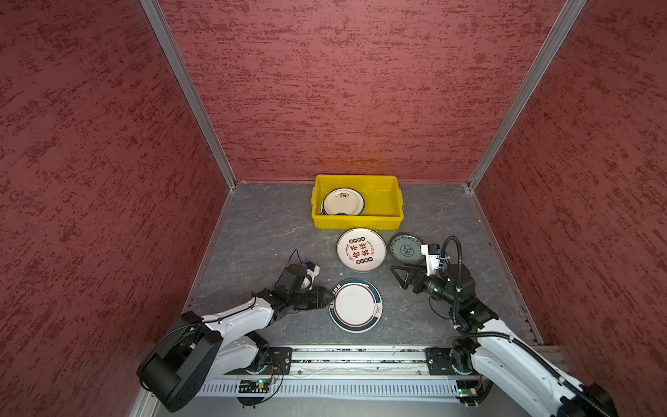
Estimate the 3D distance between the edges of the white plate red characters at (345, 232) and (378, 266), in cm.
19.0
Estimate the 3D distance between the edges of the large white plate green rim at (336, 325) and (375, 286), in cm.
18.2
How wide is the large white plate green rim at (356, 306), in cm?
17.9
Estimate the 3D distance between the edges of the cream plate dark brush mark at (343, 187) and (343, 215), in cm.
13.5
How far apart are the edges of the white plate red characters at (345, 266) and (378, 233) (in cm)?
19.5
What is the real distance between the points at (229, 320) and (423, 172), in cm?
104.4
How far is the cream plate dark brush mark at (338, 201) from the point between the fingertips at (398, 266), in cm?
42.1
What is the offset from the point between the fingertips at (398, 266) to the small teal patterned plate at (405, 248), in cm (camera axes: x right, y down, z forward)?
7.3, -2.2, 20.2
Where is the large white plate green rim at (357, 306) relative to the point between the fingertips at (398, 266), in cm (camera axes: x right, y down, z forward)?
-12.8, 14.8, 4.8
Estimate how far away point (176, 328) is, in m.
0.45
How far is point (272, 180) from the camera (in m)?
1.29
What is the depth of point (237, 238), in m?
1.04
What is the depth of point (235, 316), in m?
0.52
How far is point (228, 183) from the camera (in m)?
1.25
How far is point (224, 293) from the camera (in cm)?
88.4
